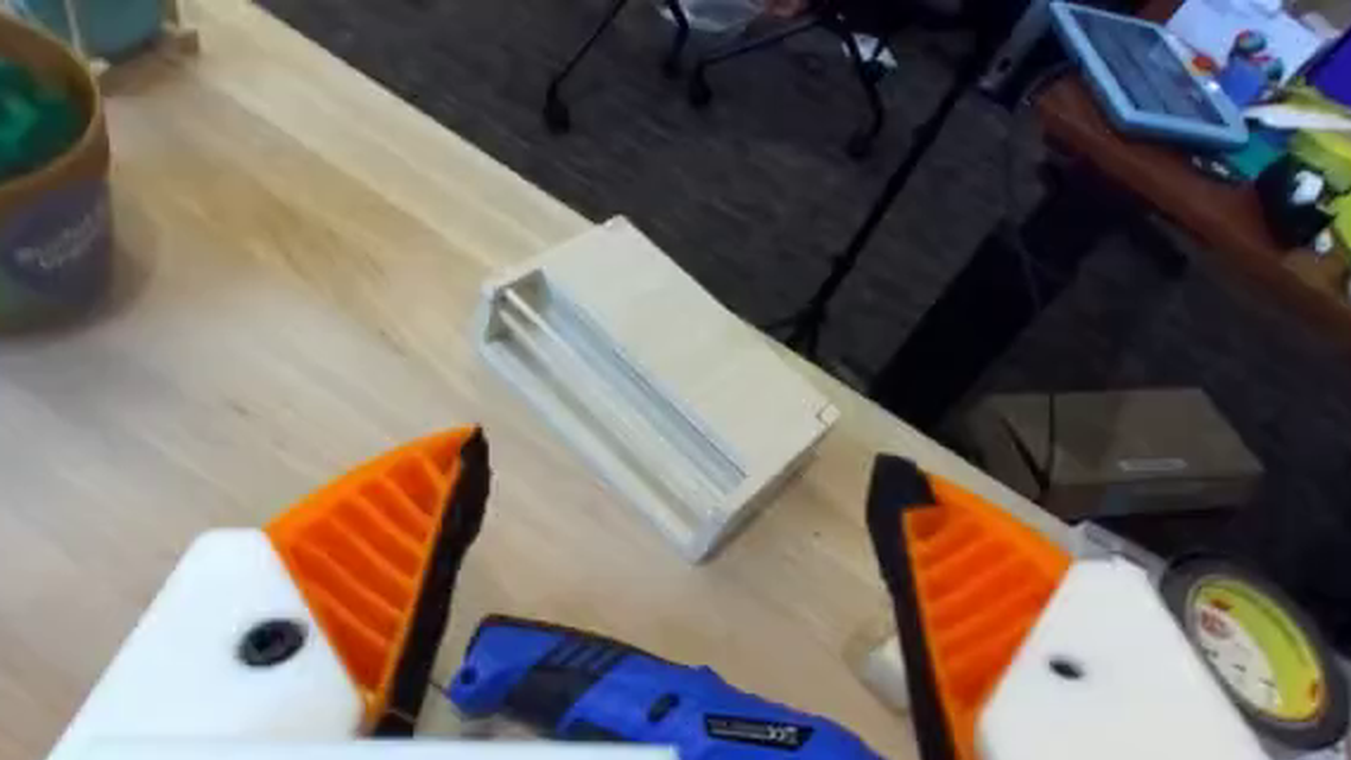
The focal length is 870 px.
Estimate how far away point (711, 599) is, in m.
0.458
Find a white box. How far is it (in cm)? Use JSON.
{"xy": [651, 404], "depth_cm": 47.7}
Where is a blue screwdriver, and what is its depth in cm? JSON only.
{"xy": [675, 713], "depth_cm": 37.3}
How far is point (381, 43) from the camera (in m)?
2.092
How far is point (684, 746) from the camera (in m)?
0.367
